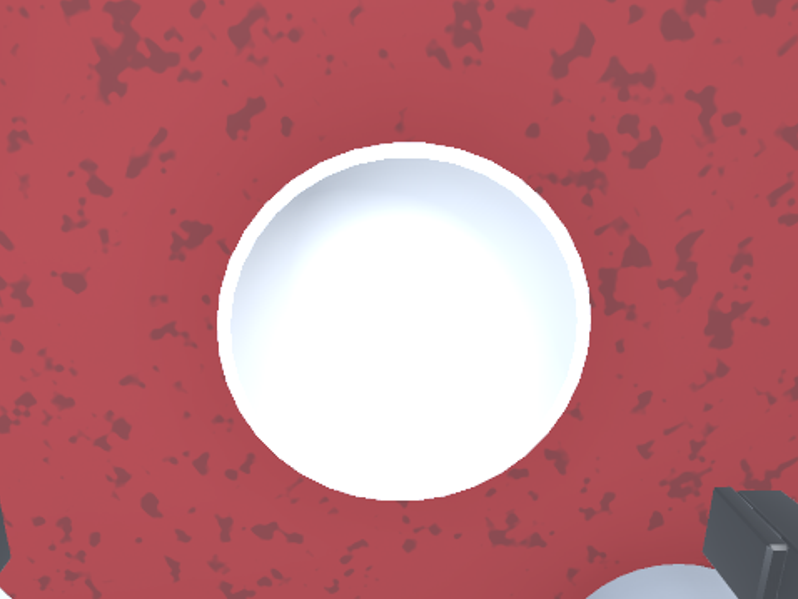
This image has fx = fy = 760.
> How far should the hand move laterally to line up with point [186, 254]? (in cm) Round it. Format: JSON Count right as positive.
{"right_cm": -4}
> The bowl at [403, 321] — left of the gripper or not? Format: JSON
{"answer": false}
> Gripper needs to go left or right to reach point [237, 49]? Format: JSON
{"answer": "left"}
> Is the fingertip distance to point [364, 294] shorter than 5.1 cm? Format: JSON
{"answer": false}
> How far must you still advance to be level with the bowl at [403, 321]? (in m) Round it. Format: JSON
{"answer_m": 0.10}
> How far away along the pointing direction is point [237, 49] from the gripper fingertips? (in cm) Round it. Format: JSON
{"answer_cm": 11}
